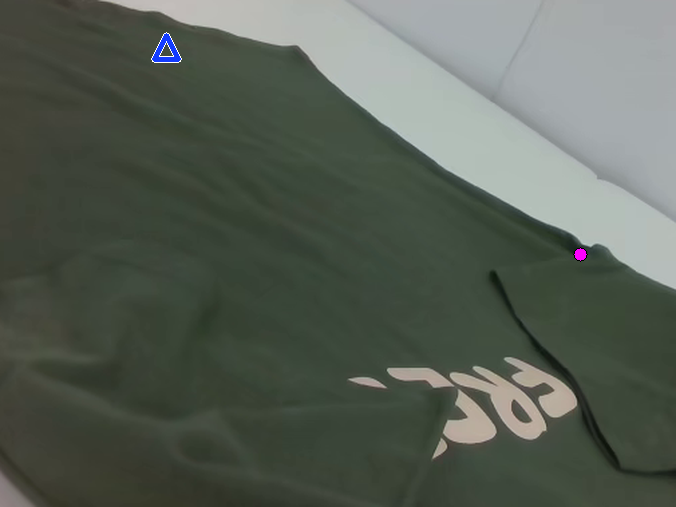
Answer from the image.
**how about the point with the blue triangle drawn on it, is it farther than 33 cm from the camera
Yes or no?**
yes

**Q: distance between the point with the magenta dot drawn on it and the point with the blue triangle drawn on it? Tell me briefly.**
My estimate is 38 cm.

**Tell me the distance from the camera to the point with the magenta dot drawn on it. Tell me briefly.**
Roughly 63 cm from the viewpoint.

